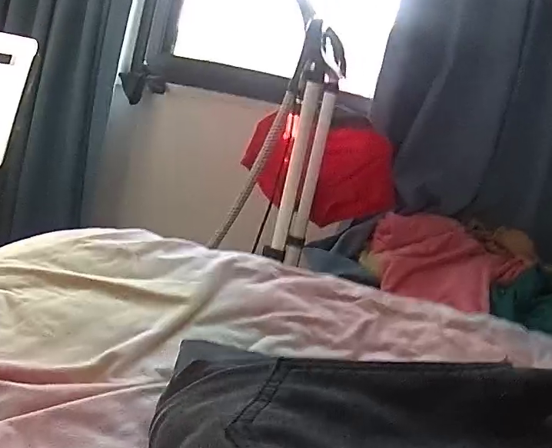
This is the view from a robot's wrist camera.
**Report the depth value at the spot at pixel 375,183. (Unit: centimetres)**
149.9 centimetres

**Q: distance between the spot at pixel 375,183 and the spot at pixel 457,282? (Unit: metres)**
0.333 metres

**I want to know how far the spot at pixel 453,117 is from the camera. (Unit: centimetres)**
173.8 centimetres

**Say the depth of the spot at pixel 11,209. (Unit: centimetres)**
189.1 centimetres

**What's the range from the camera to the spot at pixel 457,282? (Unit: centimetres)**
141.2 centimetres

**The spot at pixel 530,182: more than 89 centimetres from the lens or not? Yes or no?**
yes

